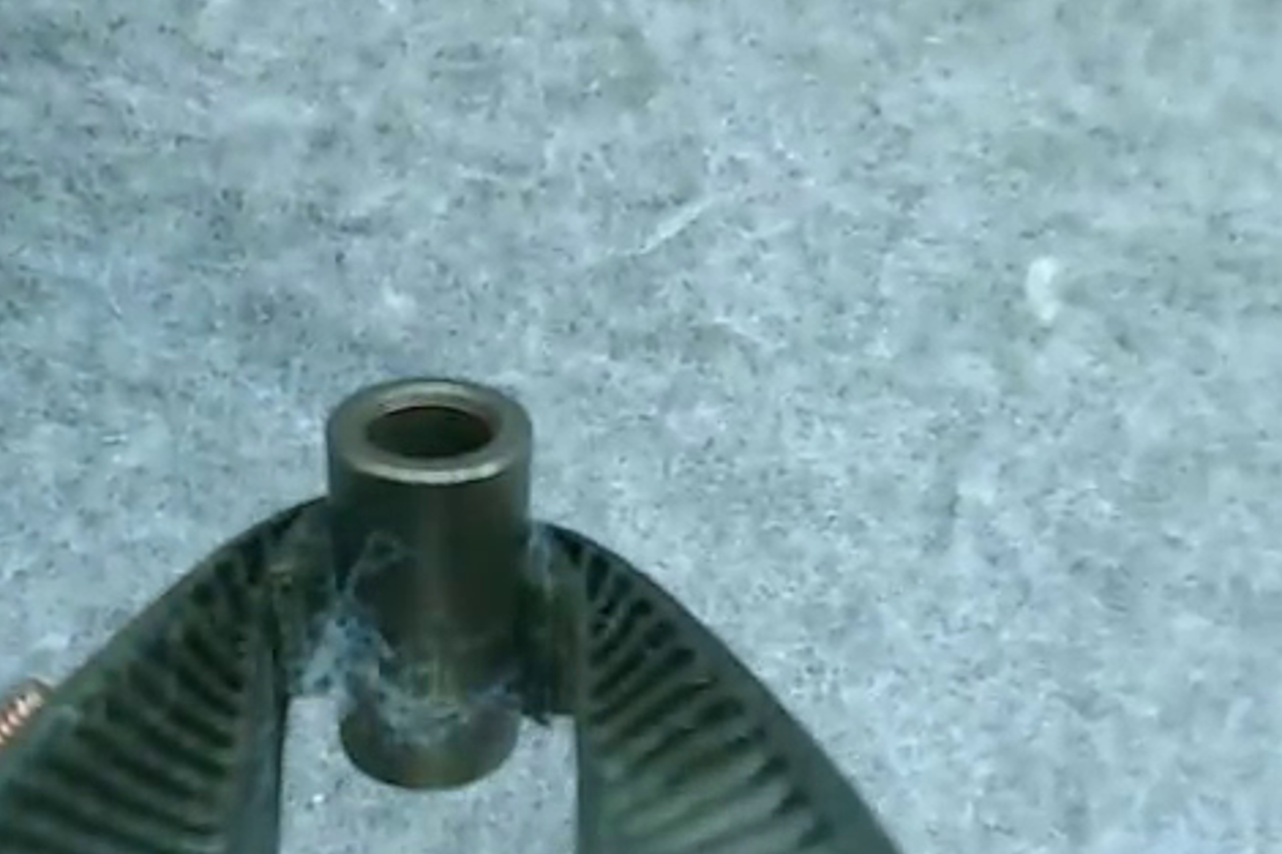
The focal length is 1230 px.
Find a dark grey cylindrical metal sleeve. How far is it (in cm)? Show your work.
Position in the image: (402, 427)
Opposite edges: (429, 380), (429, 787)
Size in the image = 787 - 380 = 407 px
Real size ≈ 3.8 cm
Distance = focal length * real size / size in the image = 1230 * 3.8 / 407 = 11.5 cm
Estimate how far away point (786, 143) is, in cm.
17.8
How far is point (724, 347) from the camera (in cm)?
17.4
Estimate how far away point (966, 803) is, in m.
0.168
